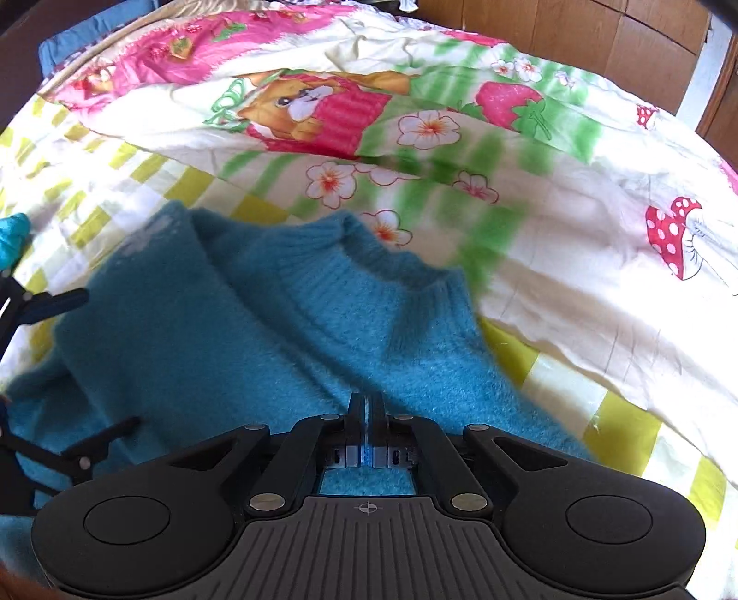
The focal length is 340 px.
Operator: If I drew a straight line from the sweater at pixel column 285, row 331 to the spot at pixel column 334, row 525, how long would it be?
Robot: roughly 17.2 cm
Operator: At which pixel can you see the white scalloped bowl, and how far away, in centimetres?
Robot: white scalloped bowl not visible
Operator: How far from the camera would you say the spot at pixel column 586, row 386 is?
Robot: roughly 18.7 cm
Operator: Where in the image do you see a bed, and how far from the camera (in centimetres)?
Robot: column 577, row 286, 22.0 cm
